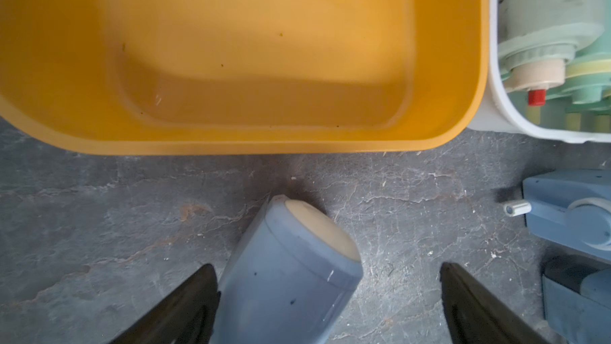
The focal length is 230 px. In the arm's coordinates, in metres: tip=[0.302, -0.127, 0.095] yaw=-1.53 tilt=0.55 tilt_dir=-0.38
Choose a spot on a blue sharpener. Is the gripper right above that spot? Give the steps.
Blue sharpener: at (280, 286)
Spot straight below the gripper: (325, 278)
Gap right in the picture ≈ -0.019 m
Gap up in the picture ≈ 0.001 m
Picture right, in the arm's axes = (cos(yaw), sin(yaw)) = (cos(-1.53), sin(-1.53)) = (0.041, -0.999)
Picture up, in the arm's axes = (-sin(yaw), cos(yaw)) = (0.999, 0.041)
Move = gap right * picture right + gap up * picture up = -0.019 * (0.041, -0.999) + 0.001 * (0.999, 0.041) = (0.000, 0.019) m
New position = tip + move = (0.302, -0.127) + (0.000, 0.019) = (0.302, -0.108) m
Distance to move = sqrt(0.000^2 + 0.019^2) = 0.019 m
Lined up (within 0.02 m)? 0.019 < 0.02, so yes
